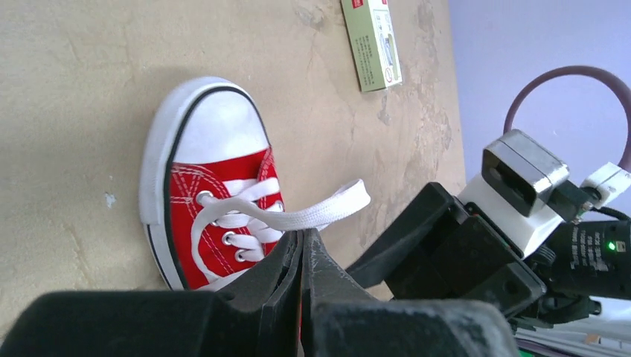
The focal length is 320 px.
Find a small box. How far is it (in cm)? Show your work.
Pixel: (377, 67)
Edges: (351, 46), (394, 38)
Size in the image = sqrt((394 - 351)**2 + (46 - 38)**2) = 44 px
Actual size ~ 5.3 cm
Distance = focal length * actual size / size in the image = 320 * 5.3 / 44 = 38.5 cm
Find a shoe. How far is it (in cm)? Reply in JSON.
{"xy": [216, 219], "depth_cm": 18.7}
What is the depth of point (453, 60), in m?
0.685
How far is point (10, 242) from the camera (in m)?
0.150
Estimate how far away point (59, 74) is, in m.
0.165
